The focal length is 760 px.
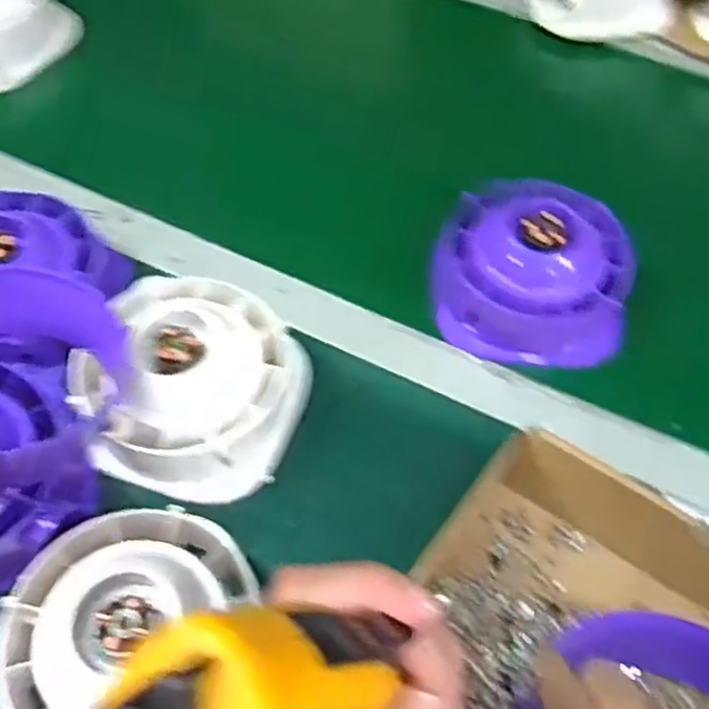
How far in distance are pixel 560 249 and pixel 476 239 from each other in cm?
5.9

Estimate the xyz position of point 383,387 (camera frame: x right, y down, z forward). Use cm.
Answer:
(1.9, 2.1, 49.1)

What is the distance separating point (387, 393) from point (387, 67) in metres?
0.657

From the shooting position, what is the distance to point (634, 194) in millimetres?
859

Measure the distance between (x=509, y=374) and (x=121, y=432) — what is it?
0.264 metres

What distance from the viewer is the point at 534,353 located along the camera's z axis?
569mm

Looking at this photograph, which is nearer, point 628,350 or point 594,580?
point 594,580

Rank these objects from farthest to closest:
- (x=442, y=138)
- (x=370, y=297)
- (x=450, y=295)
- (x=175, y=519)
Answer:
(x=370, y=297) → (x=442, y=138) → (x=450, y=295) → (x=175, y=519)

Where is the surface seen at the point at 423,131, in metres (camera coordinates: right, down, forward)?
(0.092, -0.297, 1.013)

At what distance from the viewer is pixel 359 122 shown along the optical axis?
3.451ft

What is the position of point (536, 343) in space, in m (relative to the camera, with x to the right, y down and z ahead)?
(0.134, -0.008, 0.560)

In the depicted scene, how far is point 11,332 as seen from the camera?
467 mm

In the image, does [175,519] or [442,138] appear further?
[442,138]

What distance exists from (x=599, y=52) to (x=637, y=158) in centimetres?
12.2

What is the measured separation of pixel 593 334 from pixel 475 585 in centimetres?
20.9

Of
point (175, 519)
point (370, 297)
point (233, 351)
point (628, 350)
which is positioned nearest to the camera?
point (175, 519)

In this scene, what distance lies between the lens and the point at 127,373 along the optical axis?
0.460 m

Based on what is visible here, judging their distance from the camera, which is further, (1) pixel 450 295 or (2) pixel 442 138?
(2) pixel 442 138

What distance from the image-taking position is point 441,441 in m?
0.475

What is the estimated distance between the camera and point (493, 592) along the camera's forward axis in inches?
17.50

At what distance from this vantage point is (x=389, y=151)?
1.045 metres

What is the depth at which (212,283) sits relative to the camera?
513 millimetres

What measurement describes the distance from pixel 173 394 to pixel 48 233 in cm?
15.8
